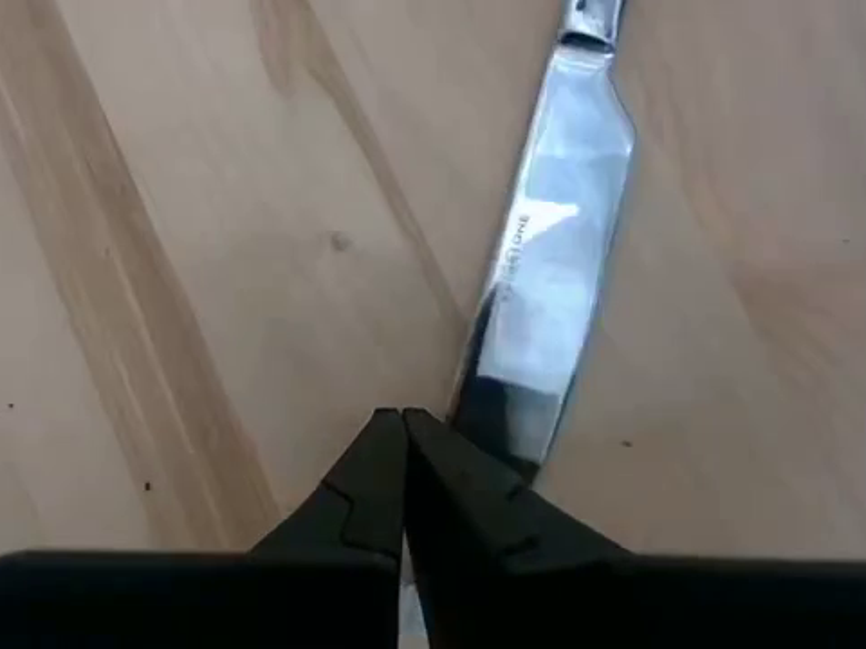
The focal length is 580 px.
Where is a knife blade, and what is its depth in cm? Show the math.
Location: (540, 271)
Endpoints: (505, 223), (608, 252)
Apparent span = sqrt((608 - 505)^2 + (252 - 223)^2) = 107 px
Actual span ≈ 1.9 cm
Depth = focal length * actual span / apparent span = 580 * 1.9 / 107 = 10.3 cm
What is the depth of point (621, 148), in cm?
10.1
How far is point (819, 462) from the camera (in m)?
0.099
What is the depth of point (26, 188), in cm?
11.7
